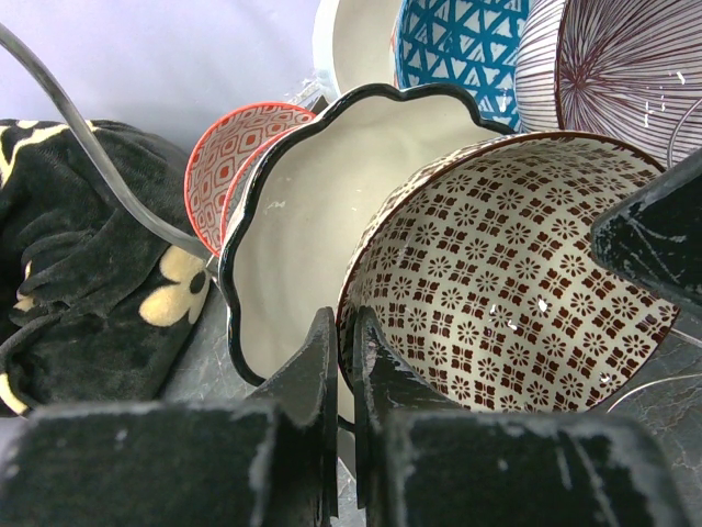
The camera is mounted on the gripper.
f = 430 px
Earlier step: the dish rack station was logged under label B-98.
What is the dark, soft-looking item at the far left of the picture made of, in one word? Fabric
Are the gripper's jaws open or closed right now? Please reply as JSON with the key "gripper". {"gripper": "closed"}
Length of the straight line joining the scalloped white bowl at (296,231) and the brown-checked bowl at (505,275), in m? 0.088
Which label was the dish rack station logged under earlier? The dish rack station was logged under label B-98.
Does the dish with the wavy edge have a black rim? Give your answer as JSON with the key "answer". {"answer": "yes"}
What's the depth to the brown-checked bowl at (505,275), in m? 0.178
